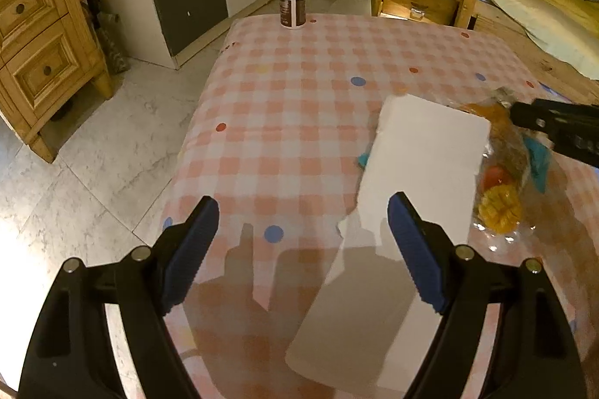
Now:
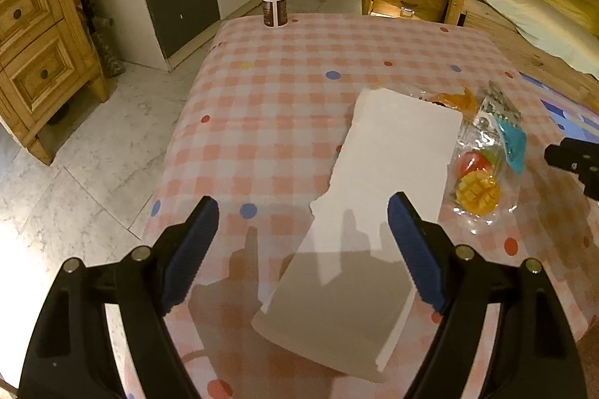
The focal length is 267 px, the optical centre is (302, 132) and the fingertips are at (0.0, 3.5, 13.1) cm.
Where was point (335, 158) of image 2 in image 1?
[362, 169]
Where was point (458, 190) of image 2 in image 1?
[481, 205]
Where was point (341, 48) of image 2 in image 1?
[363, 52]
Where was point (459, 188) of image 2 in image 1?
[482, 203]
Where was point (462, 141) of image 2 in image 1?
[488, 154]
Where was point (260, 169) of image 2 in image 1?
[282, 182]
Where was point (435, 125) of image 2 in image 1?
[464, 135]
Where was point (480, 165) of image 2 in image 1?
[503, 180]
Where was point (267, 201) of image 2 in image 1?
[287, 211]
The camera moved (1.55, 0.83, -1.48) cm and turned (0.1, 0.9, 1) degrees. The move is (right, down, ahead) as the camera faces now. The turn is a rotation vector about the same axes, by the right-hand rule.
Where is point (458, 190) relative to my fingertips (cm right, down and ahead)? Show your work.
In image 1: (481, 205)
Lens distortion: too large to triangulate
Depth by eye ≈ 16.7 cm
Right of the camera ≈ 11.3 cm
Down from the camera ≈ 4.2 cm
From the fingertips = (right, down, depth) - fingertips = (11.3, 4.2, 16.7) - (0.0, 3.5, 13.1) = (11.3, 0.7, 3.6) cm
Would the fingertips close on that exact spot? no
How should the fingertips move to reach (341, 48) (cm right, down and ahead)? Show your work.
In image 1: (363, 52)
Lens distortion: too large to triangulate
Depth by eye ≈ 30.6 cm
Right of the camera ≈ 4.6 cm
Down from the camera ≈ -10.1 cm
From the fingertips = (right, down, depth) - fingertips = (4.6, -10.1, 30.6) - (0.0, 3.5, 13.1) = (4.6, -13.6, 17.5) cm
Would the fingertips close on that exact spot? no
